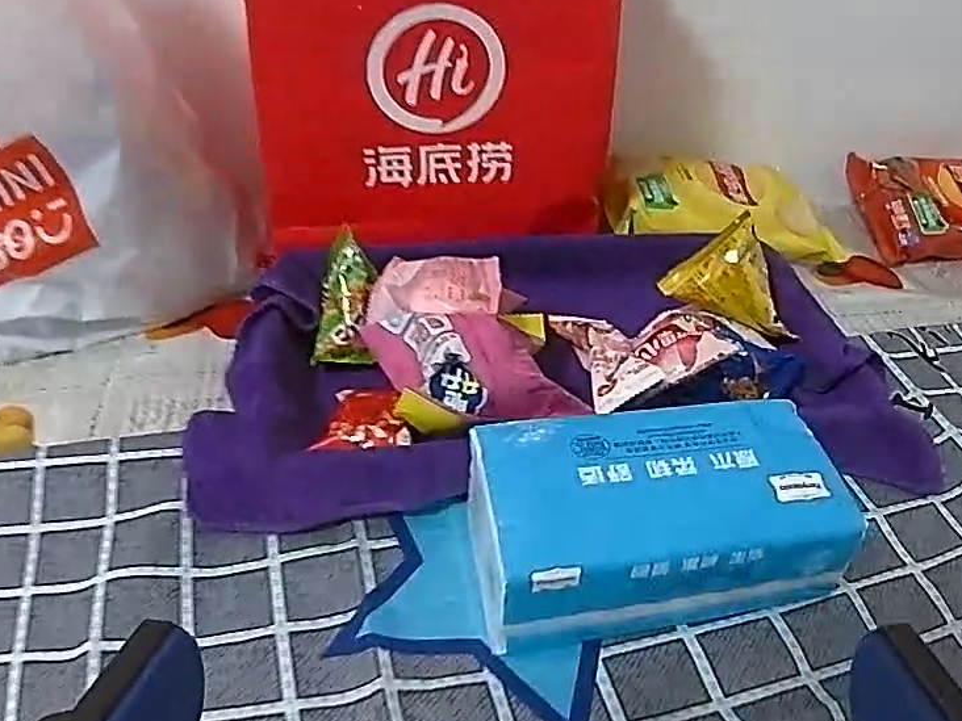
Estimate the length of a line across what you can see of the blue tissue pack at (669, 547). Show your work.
Actual span ≈ 9.4 cm
Edges: (653, 409), (678, 624)
Apparent span = sqrt((678 - 653)^2 + (624 - 409)^2) = 216 px
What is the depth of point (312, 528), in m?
0.368
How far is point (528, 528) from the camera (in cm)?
30.5
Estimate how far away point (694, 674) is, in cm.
31.8
